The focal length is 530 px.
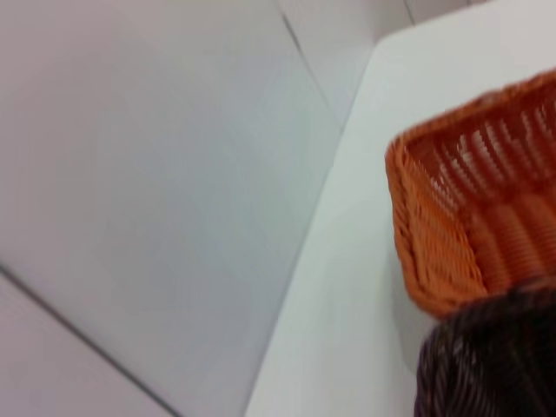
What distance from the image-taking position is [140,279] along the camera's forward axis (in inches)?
16.68

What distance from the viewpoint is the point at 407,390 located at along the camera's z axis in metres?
0.429

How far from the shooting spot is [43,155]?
368mm

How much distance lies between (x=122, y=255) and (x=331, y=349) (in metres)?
0.213

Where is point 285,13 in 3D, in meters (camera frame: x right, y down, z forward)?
(0.016, -0.243, 0.654)

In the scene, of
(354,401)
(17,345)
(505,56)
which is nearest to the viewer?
(17,345)

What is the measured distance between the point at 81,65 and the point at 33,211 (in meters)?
0.119

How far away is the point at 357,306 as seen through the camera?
518mm

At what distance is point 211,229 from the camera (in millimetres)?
499

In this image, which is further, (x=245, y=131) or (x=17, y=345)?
(x=245, y=131)

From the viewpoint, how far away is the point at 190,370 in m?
0.459

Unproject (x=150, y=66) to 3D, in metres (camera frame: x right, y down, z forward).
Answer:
(-0.104, -0.124, 0.458)

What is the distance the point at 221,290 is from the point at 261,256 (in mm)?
73

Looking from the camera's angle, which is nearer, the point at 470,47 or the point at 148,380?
the point at 148,380

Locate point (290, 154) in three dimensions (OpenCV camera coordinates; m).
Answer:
(0.022, -0.067, 0.629)

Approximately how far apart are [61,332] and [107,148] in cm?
14.0

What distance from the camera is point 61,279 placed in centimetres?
37.0

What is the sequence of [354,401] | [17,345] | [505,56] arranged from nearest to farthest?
[17,345], [354,401], [505,56]

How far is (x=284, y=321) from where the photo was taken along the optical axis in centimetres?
54.7

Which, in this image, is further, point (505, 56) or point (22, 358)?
point (505, 56)

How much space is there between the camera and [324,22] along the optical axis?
73.5 centimetres

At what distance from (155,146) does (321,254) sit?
0.236 metres

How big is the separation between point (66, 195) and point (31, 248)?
1.81 inches
